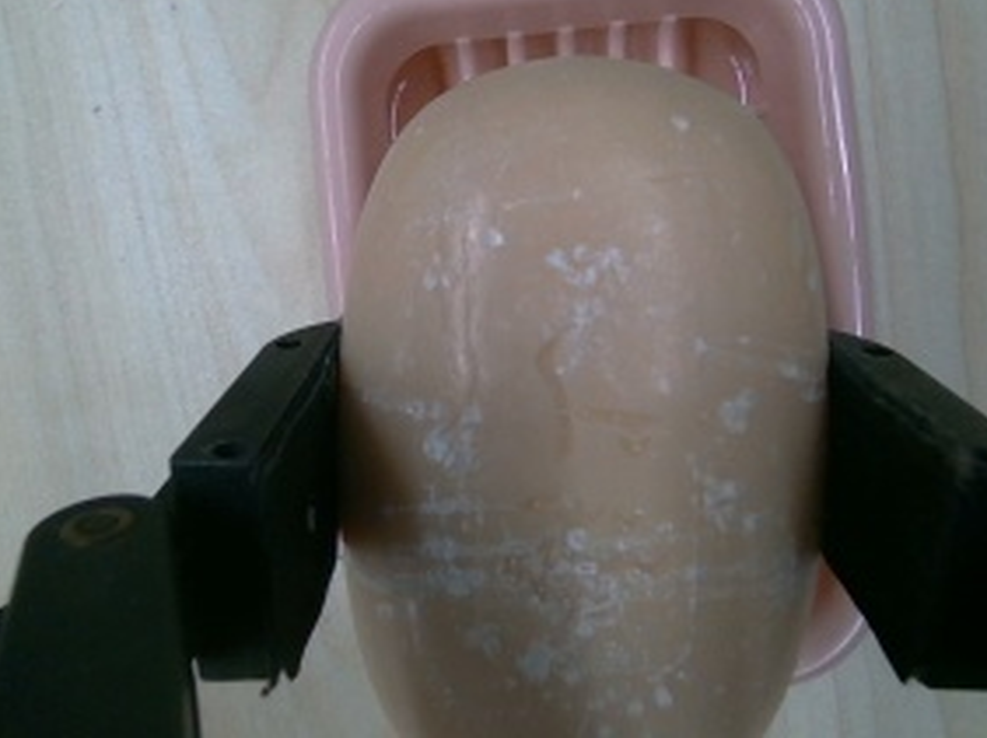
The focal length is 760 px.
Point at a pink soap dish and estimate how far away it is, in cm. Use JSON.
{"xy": [705, 1], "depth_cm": 12.0}
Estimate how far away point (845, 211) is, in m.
0.119
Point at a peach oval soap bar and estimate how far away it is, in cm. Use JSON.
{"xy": [586, 327], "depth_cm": 6.7}
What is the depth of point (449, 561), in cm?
7.1
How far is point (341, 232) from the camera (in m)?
0.119
